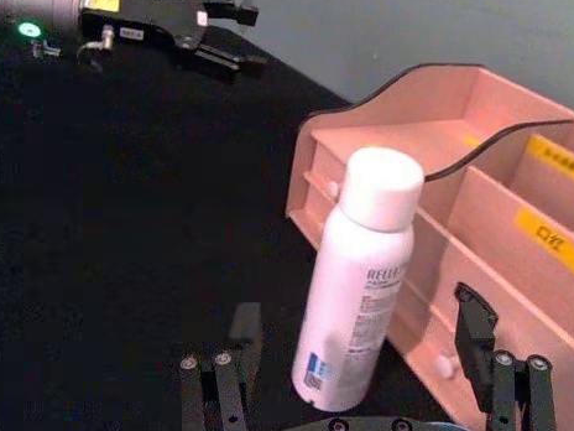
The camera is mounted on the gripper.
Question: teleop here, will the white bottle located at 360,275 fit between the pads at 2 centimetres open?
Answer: no

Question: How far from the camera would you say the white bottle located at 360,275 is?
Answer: 22.1 centimetres

